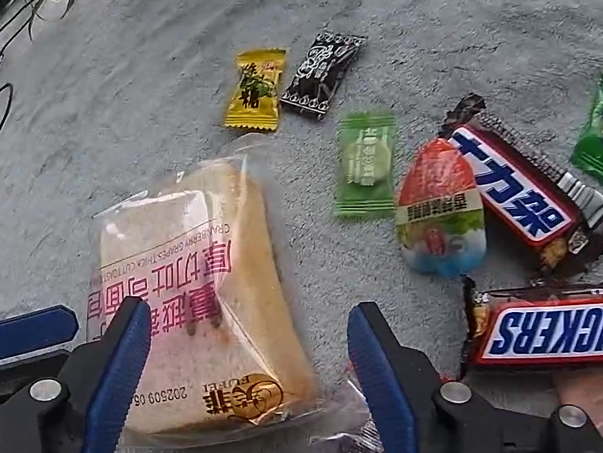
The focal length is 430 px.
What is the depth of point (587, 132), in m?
0.12
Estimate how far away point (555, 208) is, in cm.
11.2
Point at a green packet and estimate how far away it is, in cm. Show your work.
Position in the image: (366, 136)
Endpoints: (340, 163), (392, 164)
Apparent size = √((392 - 340)² + (164 - 163)²) = 52 px
Actual size ≈ 2.2 cm
Depth = focal length × actual size / apparent size = 430 × 2.2 / 52 = 18.2 cm
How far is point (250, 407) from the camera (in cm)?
12.0
